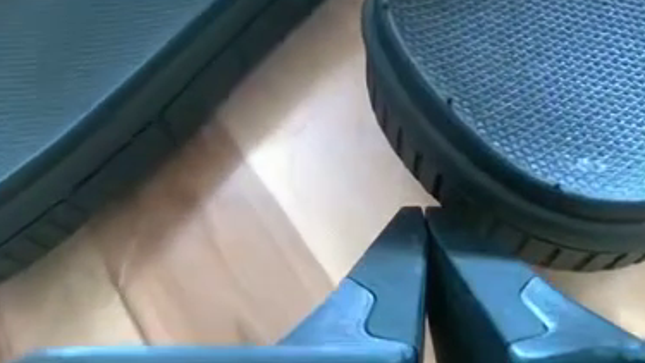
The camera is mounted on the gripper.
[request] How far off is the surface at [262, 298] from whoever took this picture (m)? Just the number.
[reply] 0.135
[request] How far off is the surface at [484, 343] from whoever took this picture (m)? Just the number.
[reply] 0.067
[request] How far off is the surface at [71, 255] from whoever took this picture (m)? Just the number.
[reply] 0.150
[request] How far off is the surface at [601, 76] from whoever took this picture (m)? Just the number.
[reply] 0.098
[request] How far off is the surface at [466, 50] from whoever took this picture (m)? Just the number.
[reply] 0.101
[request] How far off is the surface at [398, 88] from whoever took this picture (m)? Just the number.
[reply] 0.104
